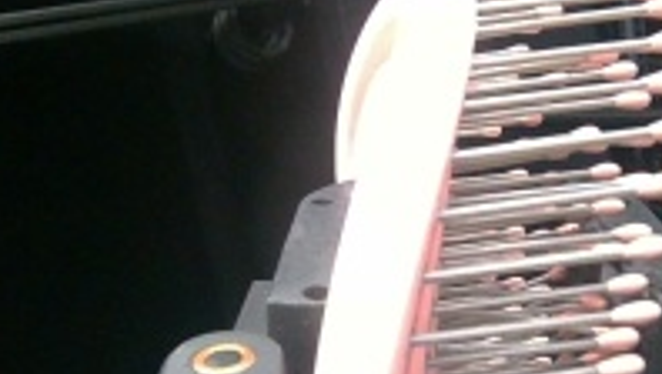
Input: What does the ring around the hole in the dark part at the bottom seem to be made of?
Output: Brass or a similar yellowish metal
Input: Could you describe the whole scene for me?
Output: A pale, brightly lit brush stands at a slight tilt, with rows of thin, round-tipped bristles pointing to the right. Dark grey mechanical parts sit beside and below it on the left. Much of the background is nearly black.
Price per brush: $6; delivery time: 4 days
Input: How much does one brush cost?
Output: $6 per brush
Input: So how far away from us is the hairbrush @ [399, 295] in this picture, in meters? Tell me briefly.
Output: Somewhere near 0.07 meters.
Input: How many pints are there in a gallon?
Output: There are eight pints in a gallon.
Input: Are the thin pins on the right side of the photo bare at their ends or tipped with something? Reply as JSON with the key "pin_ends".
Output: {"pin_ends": "tipped"}
